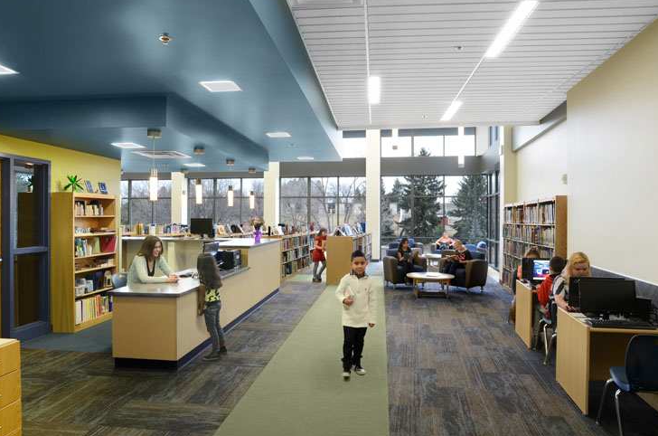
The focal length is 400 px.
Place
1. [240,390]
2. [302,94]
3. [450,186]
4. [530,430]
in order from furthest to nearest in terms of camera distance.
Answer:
[450,186], [302,94], [240,390], [530,430]

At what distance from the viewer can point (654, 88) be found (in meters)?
4.03

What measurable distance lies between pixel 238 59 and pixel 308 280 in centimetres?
767

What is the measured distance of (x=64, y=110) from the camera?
5.21 metres

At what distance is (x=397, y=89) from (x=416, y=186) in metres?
10.1

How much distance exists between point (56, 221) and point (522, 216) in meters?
8.94

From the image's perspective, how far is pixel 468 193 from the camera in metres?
15.3

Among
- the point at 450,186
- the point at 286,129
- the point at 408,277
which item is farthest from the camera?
the point at 450,186

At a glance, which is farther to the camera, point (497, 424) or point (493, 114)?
point (493, 114)

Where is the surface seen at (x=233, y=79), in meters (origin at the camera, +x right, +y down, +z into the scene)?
(-1.08, -1.57, 4.50)

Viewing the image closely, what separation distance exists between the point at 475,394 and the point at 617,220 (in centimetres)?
280

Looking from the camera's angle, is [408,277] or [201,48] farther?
[408,277]

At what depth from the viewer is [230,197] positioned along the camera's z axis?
9.78 meters

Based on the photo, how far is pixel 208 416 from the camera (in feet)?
11.6

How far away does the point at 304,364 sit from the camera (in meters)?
4.70

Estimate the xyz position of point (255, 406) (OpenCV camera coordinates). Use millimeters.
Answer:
(-678, 1737, 3680)

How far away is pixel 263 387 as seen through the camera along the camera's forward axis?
409 cm

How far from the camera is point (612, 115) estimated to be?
4.86m

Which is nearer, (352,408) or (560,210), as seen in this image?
(352,408)

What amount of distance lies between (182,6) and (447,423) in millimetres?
3925

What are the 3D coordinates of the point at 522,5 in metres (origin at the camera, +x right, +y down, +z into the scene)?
(1.84, -2.01, 3.72)

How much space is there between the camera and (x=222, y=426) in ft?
11.0

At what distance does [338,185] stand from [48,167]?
37.0 ft
